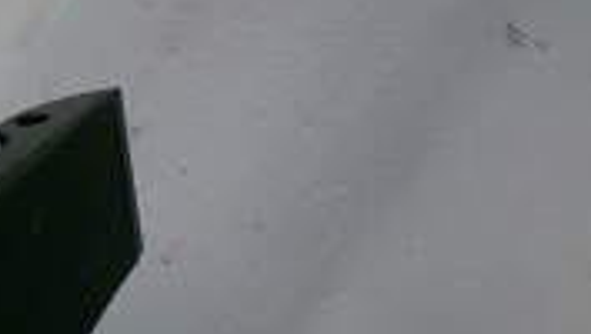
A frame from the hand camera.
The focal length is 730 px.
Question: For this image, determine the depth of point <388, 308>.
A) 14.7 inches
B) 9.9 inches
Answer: B

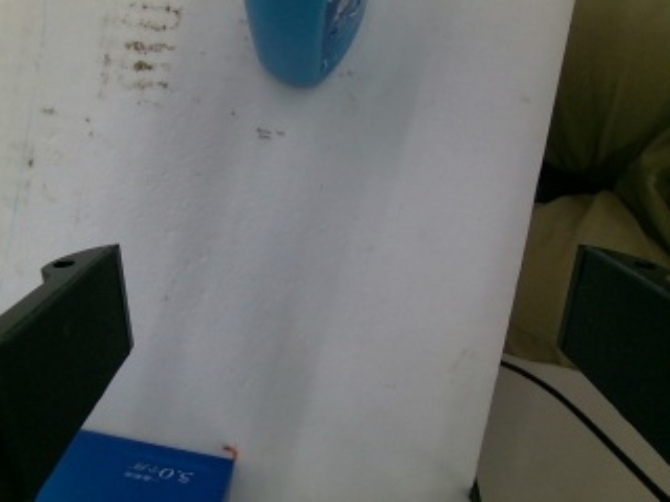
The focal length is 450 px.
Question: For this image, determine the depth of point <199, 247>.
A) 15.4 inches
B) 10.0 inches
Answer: B

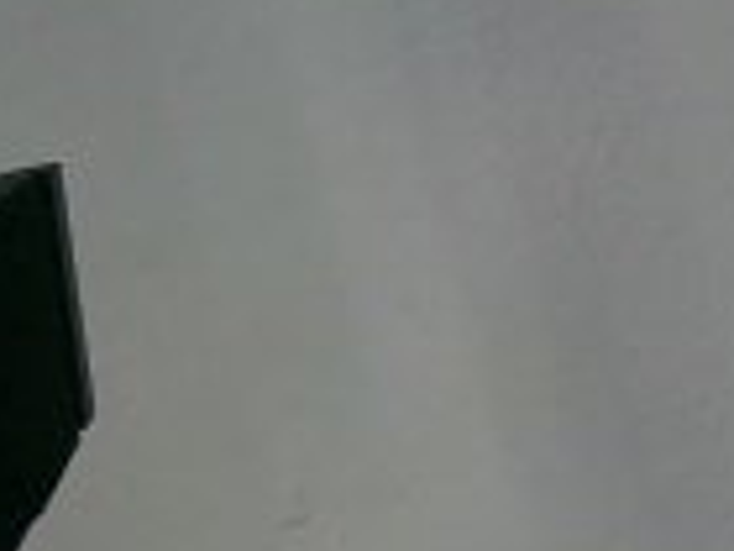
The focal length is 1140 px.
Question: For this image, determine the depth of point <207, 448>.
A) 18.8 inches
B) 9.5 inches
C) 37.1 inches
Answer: B

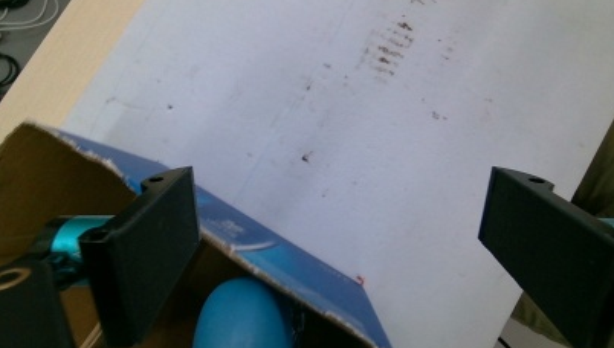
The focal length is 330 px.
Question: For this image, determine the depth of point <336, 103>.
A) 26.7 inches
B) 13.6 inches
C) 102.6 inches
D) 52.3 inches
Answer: B

